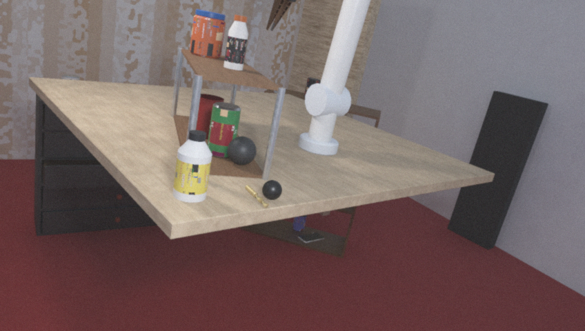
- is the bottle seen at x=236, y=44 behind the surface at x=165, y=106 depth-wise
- no
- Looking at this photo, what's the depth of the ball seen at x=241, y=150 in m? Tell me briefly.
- The camera is 0.97 m from the ball seen at x=241, y=150.
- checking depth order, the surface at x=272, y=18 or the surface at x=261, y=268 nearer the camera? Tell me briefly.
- The surface at x=272, y=18 is in front.
